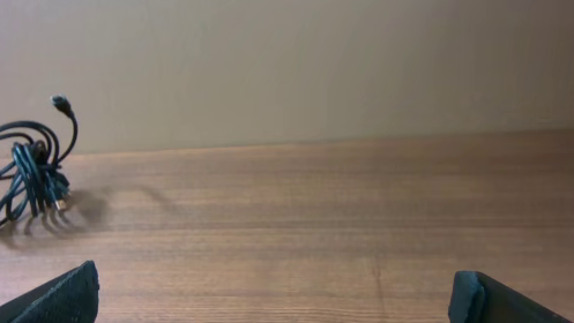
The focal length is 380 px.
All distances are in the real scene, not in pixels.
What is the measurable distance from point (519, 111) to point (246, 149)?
0.444m

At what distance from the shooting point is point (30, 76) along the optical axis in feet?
1.966

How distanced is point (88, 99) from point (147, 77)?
11.4 centimetres

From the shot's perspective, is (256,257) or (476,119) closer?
(256,257)

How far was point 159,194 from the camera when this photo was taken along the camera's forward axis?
511mm

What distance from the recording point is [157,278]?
1.206 feet

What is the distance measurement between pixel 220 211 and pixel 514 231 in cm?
32.8

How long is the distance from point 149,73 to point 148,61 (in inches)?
0.73

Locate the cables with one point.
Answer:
(15, 173)

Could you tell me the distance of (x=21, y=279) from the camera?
0.379m

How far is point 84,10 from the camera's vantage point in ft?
1.798

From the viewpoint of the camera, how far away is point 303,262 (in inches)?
14.75

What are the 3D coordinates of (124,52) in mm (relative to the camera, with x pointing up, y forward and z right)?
(171, 575, -255)

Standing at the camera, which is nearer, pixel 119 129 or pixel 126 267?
pixel 126 267

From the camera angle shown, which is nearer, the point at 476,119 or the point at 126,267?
the point at 126,267

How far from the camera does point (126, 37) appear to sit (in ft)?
1.852

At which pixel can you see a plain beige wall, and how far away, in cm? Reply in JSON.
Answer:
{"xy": [318, 38], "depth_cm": 55.6}

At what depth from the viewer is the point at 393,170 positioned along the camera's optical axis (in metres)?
0.527

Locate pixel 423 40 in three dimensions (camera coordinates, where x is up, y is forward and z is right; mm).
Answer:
(179, 553, 202)
